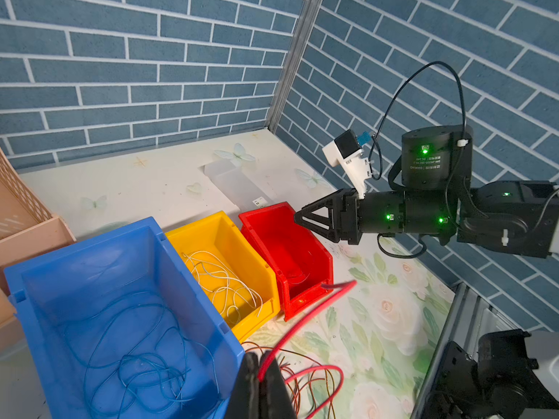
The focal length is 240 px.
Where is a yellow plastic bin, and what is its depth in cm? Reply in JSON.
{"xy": [212, 234], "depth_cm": 43.3}
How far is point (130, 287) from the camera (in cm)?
36.6
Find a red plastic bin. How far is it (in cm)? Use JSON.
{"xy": [300, 260], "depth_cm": 48.6}
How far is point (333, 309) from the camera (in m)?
0.455
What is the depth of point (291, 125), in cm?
82.4
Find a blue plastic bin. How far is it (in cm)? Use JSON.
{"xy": [100, 286], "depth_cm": 33.2}
